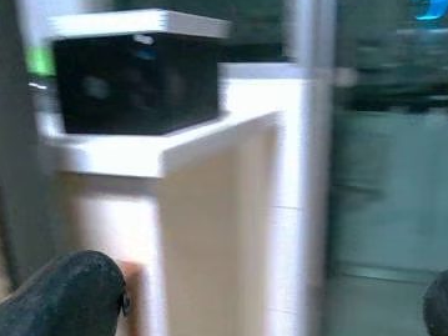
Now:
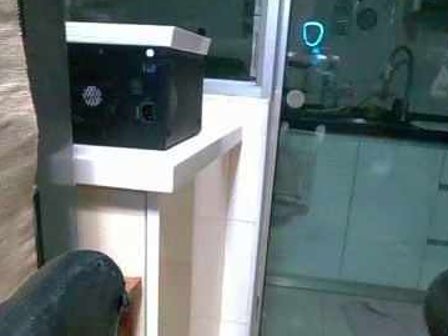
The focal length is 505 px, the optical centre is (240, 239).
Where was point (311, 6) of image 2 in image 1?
out of view
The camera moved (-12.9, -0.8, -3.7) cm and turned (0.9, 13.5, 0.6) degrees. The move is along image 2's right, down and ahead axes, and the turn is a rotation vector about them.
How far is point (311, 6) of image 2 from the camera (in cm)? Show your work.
In image 1: out of view, so can't triangulate
Depth by eye ≈ 111.0 cm
